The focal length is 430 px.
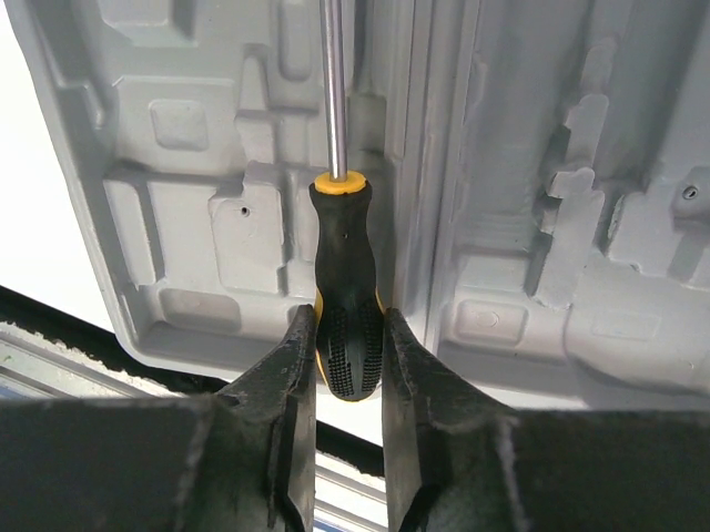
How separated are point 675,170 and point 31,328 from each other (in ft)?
0.944

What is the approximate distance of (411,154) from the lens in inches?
4.84

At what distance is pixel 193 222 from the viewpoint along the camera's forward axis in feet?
0.530

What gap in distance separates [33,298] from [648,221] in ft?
0.870

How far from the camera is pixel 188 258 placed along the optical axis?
0.559ft

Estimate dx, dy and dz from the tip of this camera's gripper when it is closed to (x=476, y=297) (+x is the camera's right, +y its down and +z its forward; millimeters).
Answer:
(45, -5, 10)

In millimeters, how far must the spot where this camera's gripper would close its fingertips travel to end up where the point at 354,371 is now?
20

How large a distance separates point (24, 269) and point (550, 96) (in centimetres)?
23.6

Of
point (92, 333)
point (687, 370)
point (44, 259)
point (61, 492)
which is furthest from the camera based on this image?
point (92, 333)

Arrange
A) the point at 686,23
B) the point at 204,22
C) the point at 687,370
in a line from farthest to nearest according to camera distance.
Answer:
the point at 687,370 > the point at 204,22 > the point at 686,23

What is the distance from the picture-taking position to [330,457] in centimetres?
23.1

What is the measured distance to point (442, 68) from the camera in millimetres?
112

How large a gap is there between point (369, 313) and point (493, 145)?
64 mm

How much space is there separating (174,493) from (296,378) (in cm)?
5.7

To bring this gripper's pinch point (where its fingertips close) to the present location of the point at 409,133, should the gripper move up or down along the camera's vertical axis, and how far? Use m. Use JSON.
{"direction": "up", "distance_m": 0.054}

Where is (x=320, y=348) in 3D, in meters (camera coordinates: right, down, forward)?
(-0.009, 0.020, 0.104)

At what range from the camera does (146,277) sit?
17.3cm

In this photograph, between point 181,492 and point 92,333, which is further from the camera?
point 92,333

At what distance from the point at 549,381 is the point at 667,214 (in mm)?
73

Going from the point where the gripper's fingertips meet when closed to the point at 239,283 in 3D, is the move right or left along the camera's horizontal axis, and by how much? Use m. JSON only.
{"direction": "left", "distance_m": 0.043}

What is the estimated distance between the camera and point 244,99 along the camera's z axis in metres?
0.138

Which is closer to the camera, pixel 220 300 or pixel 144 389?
pixel 220 300

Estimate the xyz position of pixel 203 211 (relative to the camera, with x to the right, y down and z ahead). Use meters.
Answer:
(-0.057, -0.020, 0.159)

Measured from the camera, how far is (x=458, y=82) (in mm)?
113

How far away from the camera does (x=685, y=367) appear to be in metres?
0.160

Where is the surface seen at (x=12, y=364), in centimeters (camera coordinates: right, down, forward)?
(-19.6, 5.6, 24.3)

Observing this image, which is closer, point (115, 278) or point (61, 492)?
point (61, 492)
